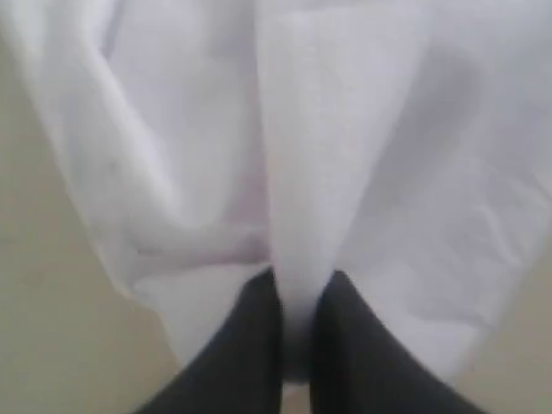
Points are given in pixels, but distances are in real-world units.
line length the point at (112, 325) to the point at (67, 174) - 5 cm
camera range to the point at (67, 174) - 20 cm
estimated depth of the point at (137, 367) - 21 cm
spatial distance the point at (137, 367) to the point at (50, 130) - 8 cm
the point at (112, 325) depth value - 21 cm
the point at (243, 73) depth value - 22 cm
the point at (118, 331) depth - 21 cm
